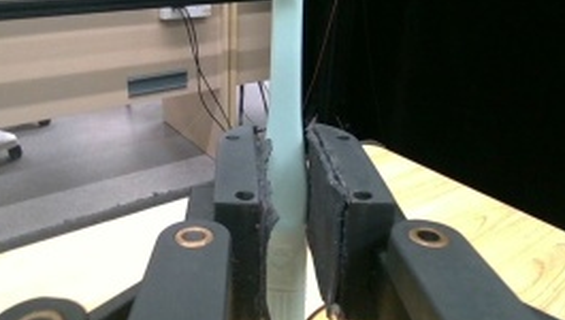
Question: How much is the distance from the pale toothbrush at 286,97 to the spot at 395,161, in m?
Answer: ~0.472 m

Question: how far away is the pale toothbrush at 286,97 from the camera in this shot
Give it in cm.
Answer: ~9.8 cm

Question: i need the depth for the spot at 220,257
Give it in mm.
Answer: ~67 mm

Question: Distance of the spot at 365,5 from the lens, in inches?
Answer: ~57.0 in

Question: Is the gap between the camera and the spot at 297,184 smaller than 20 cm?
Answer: yes

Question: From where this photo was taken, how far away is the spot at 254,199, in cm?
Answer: ~7.9 cm

